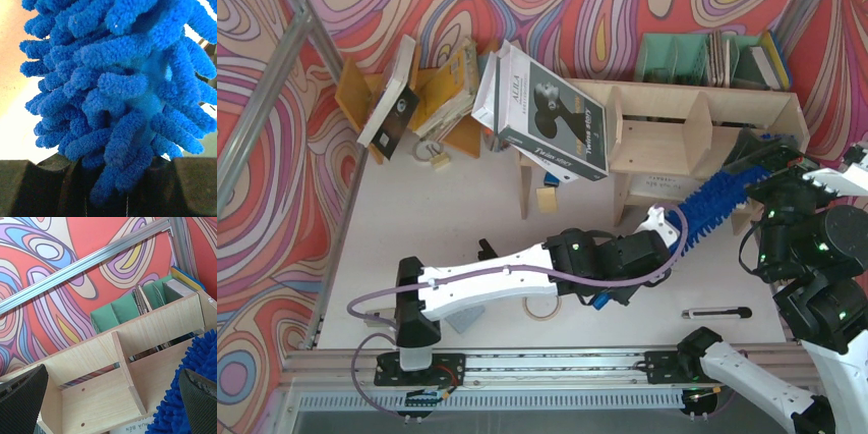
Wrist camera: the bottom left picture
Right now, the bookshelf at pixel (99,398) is 33.6 cm from the gripper tips.
